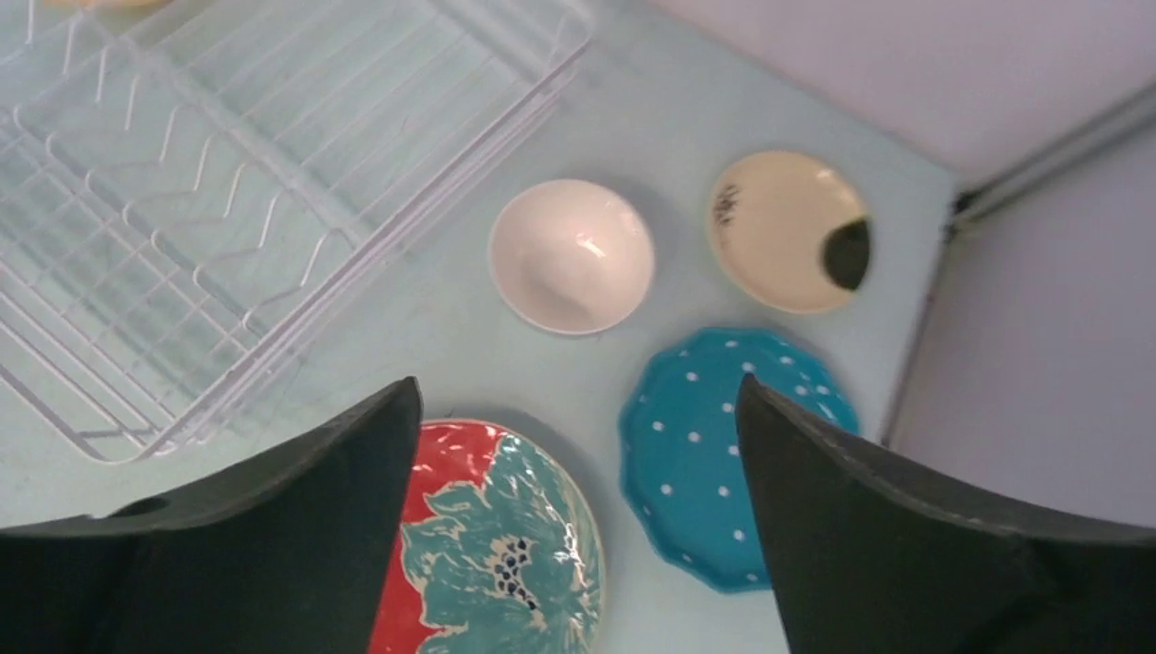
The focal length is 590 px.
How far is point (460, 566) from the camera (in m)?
0.40
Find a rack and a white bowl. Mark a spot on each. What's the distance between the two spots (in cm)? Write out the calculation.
Rack: pixel (247, 139), depth ≈ 46.6 cm
White bowl: pixel (571, 245), depth ≈ 46.9 cm
Difference across the image ≈ 27.3 cm
Depth difference = 46.9 - 46.6 = 0.3 cm
Total distance = sqrt(difference across the image^2 + depth difference^2) = sqrt(27.3^2 + 0.3^2) = 27.3 cm
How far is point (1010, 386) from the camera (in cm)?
44.7
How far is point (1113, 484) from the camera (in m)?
0.34
